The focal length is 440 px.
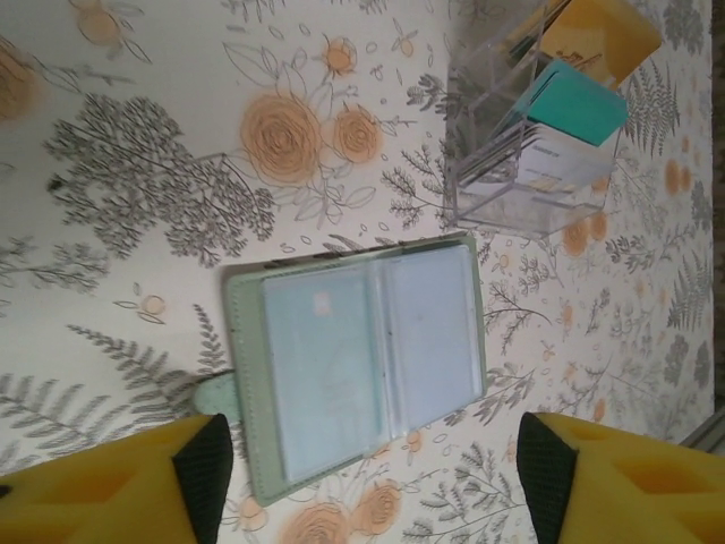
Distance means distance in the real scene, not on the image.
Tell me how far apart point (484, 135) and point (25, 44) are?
0.208 metres

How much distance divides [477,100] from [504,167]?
4.9 cm

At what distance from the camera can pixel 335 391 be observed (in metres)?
0.217

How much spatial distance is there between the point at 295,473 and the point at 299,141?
6.11 inches

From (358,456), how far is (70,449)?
0.421 ft

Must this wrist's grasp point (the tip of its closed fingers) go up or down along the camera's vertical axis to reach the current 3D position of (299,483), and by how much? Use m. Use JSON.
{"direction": "down", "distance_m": 0.065}

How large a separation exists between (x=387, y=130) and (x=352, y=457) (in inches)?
6.77

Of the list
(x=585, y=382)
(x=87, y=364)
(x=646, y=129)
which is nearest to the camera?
(x=87, y=364)

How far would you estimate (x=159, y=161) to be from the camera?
17.0 centimetres

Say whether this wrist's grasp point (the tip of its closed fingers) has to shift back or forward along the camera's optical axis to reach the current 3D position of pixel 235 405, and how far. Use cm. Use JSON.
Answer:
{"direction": "forward", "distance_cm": 9.6}

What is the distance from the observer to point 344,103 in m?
0.220

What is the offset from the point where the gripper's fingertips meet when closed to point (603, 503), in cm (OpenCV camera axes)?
(3.1, -0.3, -3.4)

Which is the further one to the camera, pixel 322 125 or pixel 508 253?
pixel 508 253

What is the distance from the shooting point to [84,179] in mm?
155

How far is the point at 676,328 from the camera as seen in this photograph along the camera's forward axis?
1.628 ft

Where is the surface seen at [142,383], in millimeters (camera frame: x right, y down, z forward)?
(-86, 42, 168)

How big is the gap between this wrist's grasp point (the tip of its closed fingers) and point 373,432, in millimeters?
139

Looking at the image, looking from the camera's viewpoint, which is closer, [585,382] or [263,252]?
[263,252]

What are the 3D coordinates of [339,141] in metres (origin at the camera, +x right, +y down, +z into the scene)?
(-0.013, -0.065, 0.219)

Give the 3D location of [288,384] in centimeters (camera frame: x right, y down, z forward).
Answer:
(-3.6, 5.2, 20.3)

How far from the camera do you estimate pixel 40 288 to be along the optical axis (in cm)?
14.8

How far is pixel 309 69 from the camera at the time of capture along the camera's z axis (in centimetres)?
20.8

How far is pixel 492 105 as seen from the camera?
0.247 m

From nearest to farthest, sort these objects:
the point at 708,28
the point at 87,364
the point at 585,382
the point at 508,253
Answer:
1. the point at 87,364
2. the point at 508,253
3. the point at 585,382
4. the point at 708,28

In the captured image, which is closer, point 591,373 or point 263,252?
point 263,252

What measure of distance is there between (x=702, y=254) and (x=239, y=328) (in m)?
0.593

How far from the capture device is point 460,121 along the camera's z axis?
270 mm
